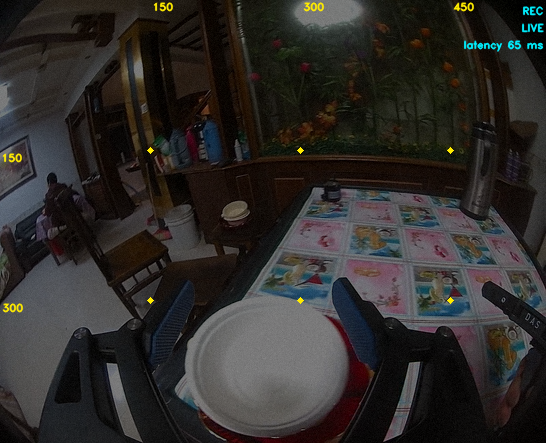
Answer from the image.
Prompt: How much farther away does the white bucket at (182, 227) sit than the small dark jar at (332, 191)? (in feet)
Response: around 3.9 ft

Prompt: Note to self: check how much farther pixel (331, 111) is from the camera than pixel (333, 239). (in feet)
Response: around 2.3 ft

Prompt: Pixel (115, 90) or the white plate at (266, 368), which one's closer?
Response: the white plate at (266, 368)

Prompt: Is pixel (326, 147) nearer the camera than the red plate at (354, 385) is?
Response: no

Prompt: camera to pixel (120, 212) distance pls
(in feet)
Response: around 10.2 ft

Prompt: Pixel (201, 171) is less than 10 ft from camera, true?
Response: yes

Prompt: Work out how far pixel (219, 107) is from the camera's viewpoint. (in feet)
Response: around 4.7 ft

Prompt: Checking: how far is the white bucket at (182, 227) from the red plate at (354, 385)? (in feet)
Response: around 6.2 ft

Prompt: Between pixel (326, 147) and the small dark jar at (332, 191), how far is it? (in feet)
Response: around 2.7 ft

